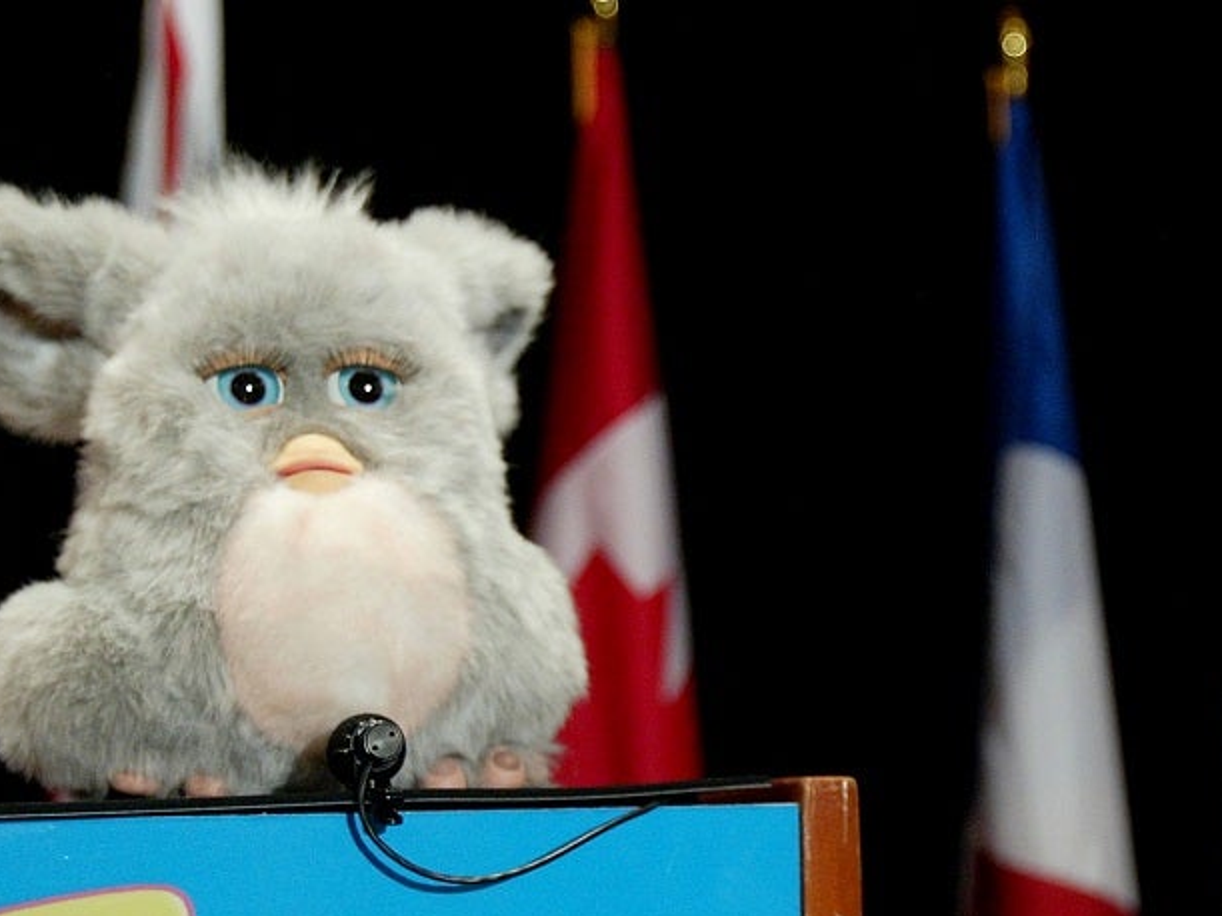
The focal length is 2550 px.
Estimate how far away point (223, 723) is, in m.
0.835
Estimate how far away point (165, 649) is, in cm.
83.5
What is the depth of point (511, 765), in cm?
88.0
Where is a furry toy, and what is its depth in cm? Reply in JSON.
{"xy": [257, 487], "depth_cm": 84.6}
